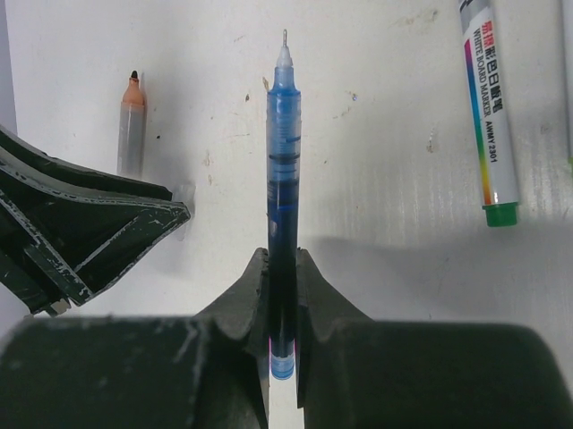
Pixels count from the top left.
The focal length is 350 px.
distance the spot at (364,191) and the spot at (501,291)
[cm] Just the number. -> 6.5
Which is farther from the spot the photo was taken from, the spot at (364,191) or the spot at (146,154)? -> spot at (146,154)
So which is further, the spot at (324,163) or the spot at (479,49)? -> spot at (324,163)
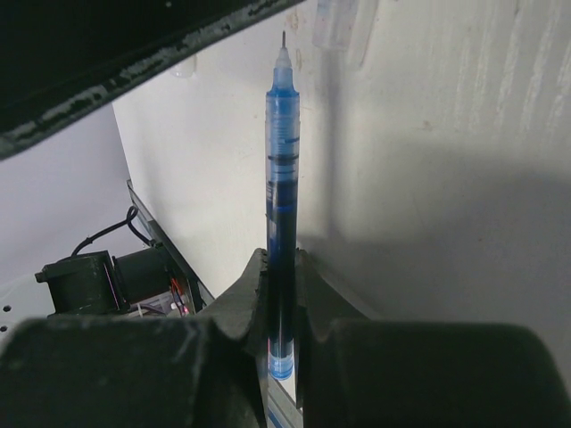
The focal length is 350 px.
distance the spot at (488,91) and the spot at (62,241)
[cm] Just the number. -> 75.9
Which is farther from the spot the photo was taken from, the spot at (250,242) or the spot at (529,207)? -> spot at (250,242)
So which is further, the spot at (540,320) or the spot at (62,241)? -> spot at (62,241)
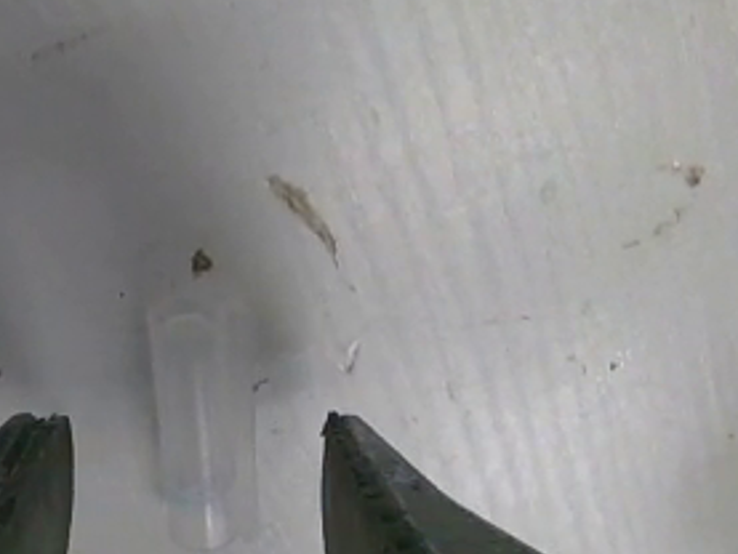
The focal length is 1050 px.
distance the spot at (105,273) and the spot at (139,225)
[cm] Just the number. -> 0.9
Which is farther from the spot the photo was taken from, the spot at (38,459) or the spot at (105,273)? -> spot at (105,273)
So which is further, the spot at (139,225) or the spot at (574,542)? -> spot at (574,542)
